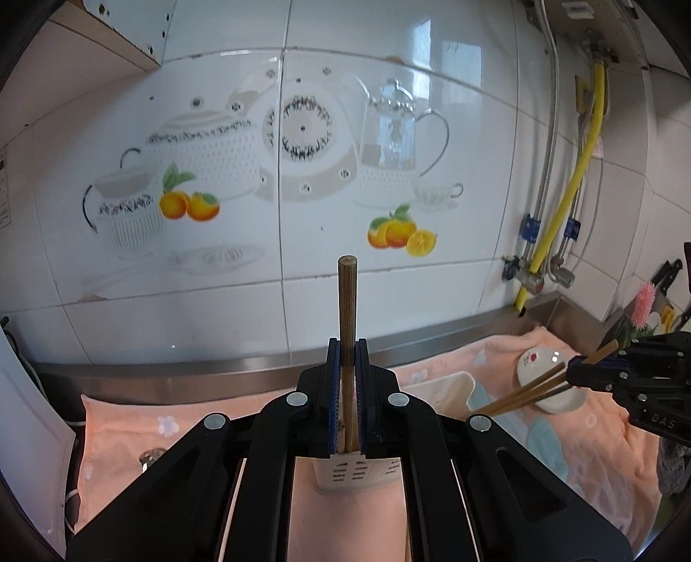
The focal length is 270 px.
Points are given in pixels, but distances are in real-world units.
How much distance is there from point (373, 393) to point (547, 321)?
2.248ft

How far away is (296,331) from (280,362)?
4.7cm

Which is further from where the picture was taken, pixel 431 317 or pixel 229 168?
pixel 431 317

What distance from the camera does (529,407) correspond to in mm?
368

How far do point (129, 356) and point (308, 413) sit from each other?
35.6 cm

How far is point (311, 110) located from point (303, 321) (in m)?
0.244

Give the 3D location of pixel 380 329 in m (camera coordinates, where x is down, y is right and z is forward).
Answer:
(0.073, 0.046, 0.379)

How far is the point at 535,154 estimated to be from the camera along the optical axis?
0.322 metres

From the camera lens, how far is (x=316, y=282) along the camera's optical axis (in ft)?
1.017

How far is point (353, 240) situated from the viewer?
11.76 inches

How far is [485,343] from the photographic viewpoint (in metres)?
0.441

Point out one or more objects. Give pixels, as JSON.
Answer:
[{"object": "chopstick", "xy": [347, 311]}]

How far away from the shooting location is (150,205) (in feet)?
0.672

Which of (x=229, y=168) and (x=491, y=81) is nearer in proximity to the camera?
(x=229, y=168)

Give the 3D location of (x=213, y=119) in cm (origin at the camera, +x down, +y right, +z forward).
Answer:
(-14.8, -12.5, 19.1)

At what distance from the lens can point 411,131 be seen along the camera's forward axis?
0.256m

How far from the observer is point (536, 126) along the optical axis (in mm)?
297

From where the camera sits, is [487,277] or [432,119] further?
[487,277]
